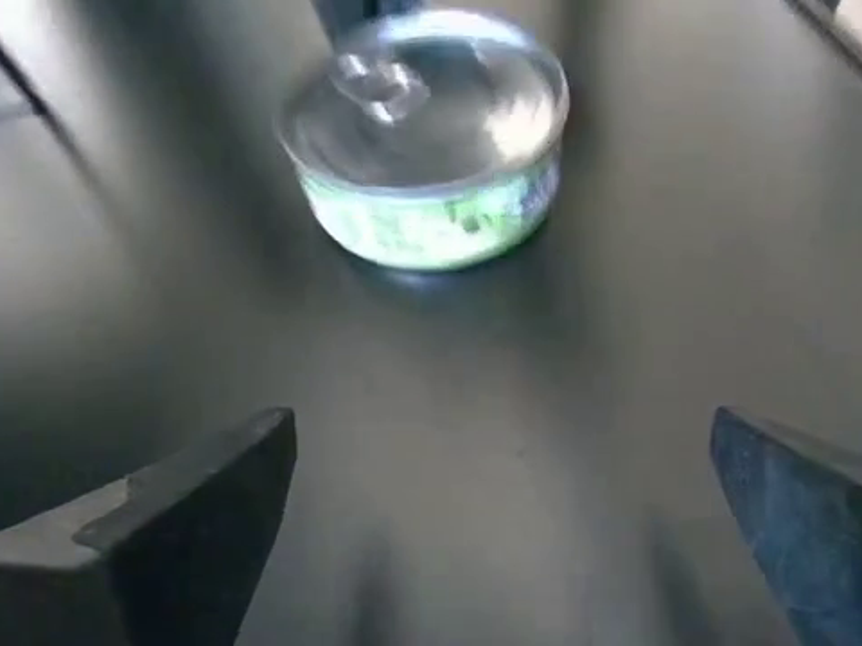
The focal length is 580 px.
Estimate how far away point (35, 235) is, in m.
0.201
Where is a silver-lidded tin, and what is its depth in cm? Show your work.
Location: (422, 122)
Edges: (308, 195), (565, 79)
Apparent size = sqrt((565 - 308)^2 + (195 - 79)^2) = 282 px
Physical size ≈ 8.3 cm
Depth = focal length * physical size / apparent size = 580 * 8.3 / 282 = 17.1 cm
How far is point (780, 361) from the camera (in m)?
0.152
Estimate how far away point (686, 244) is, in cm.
17.5
